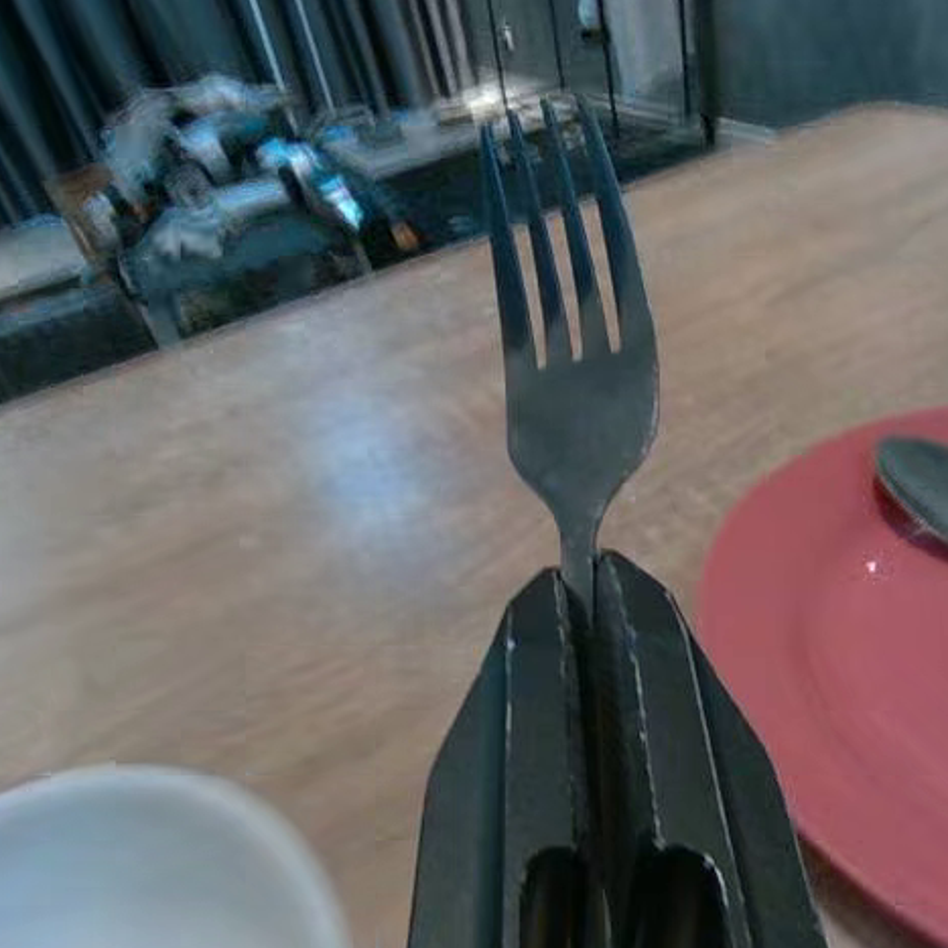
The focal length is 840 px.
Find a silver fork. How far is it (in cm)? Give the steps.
Location: (583, 413)
Edge pixels: (507, 365), (654, 352)
Size in the image = sqrt((654 - 507)^2 + (365 - 352)^2) = 148 px
Real size ≈ 2.3 cm
Depth = focal length * real size / size in the image = 840 * 2.3 / 148 = 13.1 cm
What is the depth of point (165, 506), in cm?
39.9
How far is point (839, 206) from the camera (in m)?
0.55
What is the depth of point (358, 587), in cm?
32.1
